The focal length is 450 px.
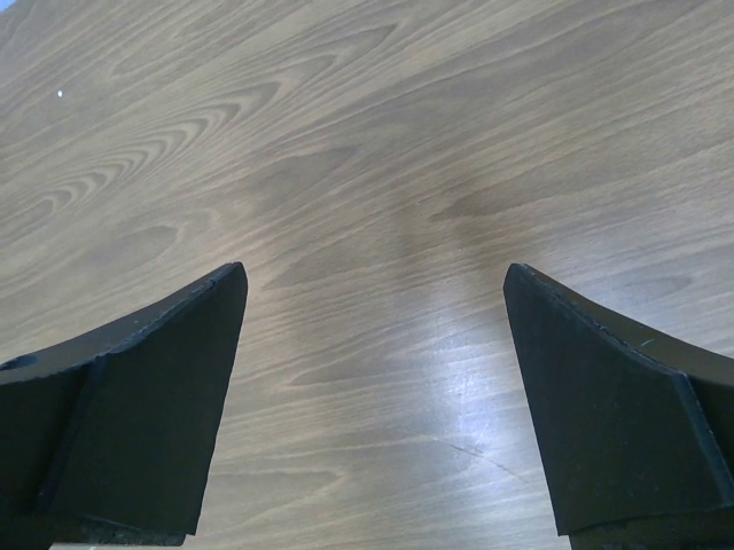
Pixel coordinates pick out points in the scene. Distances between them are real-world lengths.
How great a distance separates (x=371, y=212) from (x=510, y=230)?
0.313 ft

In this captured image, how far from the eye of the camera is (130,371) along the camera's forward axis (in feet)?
0.263

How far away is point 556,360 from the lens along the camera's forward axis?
10.9 centimetres

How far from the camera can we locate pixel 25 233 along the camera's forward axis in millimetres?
405

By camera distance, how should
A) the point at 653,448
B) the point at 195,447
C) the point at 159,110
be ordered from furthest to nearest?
the point at 159,110 → the point at 195,447 → the point at 653,448

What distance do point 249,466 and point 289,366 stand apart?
0.091m

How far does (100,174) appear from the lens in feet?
1.248

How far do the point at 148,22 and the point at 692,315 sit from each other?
45.8cm

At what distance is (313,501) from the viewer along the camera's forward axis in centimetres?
31.9

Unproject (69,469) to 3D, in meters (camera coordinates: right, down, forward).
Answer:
(-0.048, 0.034, 0.066)

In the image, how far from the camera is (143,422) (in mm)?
85

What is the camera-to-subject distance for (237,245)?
0.340 m

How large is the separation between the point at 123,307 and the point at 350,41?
11.25 inches

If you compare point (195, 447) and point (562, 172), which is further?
point (562, 172)

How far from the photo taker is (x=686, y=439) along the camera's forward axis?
64 millimetres

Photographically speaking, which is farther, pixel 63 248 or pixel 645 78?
pixel 63 248

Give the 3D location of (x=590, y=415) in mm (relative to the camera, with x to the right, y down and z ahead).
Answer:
(46, 34, 93)

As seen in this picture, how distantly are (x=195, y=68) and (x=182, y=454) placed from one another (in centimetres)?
33.7

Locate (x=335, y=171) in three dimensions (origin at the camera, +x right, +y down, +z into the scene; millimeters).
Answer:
(-30, -62, 318)

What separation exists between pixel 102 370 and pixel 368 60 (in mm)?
292

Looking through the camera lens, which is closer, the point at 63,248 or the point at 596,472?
the point at 596,472

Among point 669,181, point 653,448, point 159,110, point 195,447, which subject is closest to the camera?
point 653,448

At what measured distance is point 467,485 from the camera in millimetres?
288
